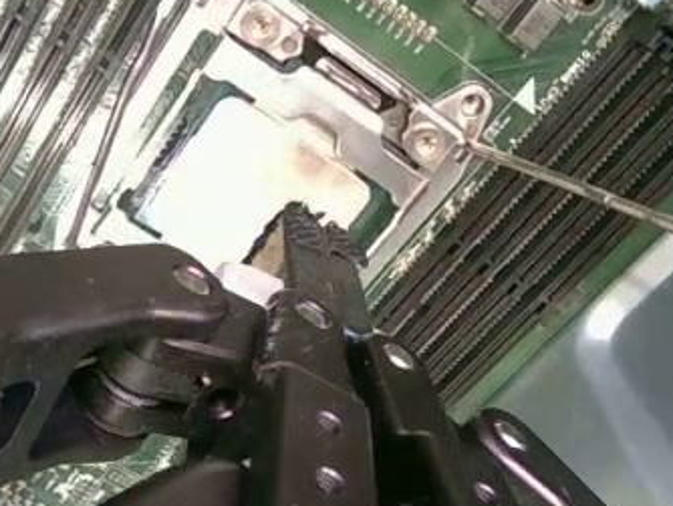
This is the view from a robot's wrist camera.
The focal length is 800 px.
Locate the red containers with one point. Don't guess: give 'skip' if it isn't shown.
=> skip
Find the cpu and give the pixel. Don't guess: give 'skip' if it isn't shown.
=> x=234, y=180
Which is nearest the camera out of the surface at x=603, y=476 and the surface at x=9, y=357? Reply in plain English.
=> Weighing the surface at x=603, y=476 against the surface at x=9, y=357 for camera distance, the nearer is the surface at x=9, y=357.
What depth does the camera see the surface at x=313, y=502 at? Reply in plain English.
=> The picture puts the surface at x=313, y=502 at a depth of 7.6 centimeters.
